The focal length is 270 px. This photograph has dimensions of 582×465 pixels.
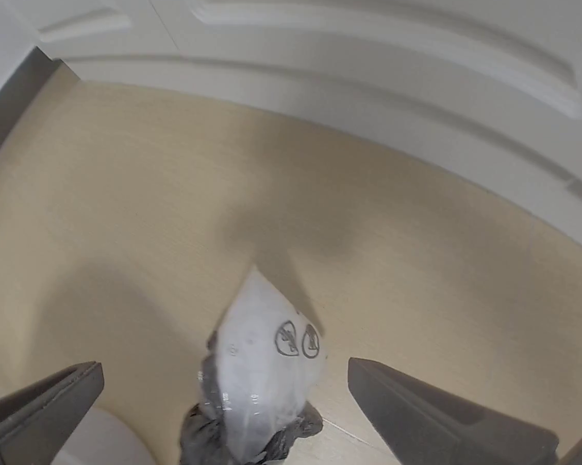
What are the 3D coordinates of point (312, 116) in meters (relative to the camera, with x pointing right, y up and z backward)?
(0.027, 0.125, -0.282)

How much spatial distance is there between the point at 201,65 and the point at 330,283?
27.2 cm

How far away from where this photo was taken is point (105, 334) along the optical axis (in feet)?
0.797

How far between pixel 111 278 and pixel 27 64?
2.174ft

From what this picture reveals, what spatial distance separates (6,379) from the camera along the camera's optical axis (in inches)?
8.75

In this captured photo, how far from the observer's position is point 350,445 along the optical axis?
0.645 ft

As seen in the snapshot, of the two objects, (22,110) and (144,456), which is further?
(22,110)

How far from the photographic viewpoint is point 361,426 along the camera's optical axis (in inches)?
7.95

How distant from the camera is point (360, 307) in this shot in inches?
9.28

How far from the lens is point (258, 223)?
0.882 feet

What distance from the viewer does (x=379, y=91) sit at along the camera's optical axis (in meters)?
0.202

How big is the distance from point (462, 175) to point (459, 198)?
2.3cm

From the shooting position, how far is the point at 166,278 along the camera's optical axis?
258 mm

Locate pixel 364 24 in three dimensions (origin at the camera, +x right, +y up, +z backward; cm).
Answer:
(5.3, 12.9, -14.5)

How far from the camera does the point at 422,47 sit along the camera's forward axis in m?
0.141

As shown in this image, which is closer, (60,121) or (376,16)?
(376,16)

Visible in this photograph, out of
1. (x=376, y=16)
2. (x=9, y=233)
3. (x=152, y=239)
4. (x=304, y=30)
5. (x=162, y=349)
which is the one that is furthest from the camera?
(x=9, y=233)

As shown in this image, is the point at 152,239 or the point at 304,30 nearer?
the point at 304,30

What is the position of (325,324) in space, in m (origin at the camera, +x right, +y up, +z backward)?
(0.032, -0.080, -0.233)

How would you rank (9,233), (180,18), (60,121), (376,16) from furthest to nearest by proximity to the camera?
(60,121) → (9,233) → (180,18) → (376,16)

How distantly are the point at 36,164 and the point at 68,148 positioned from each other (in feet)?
0.327

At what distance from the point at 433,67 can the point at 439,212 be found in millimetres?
142

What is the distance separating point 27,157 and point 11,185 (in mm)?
70
